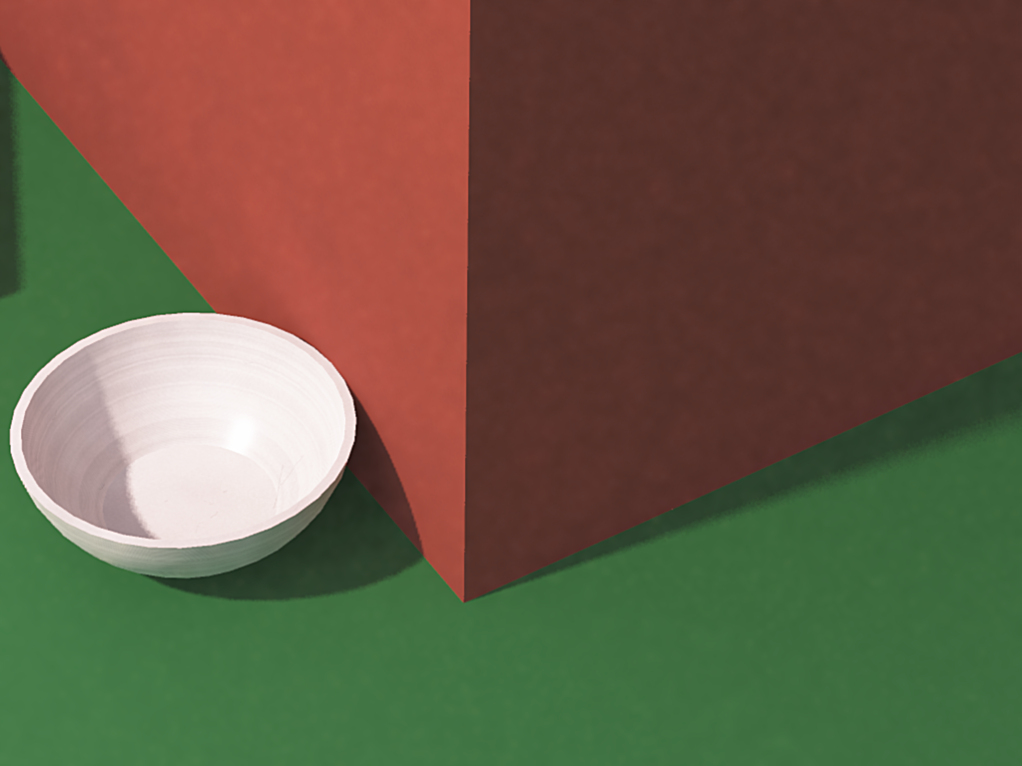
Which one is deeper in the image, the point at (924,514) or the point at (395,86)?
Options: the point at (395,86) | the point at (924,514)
the point at (924,514)
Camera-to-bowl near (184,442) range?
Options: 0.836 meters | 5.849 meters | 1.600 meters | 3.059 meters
0.836 meters
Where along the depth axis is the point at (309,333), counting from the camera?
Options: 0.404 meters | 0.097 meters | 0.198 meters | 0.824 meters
0.824 meters
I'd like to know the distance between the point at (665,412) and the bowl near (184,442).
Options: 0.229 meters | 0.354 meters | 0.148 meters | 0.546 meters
0.148 meters
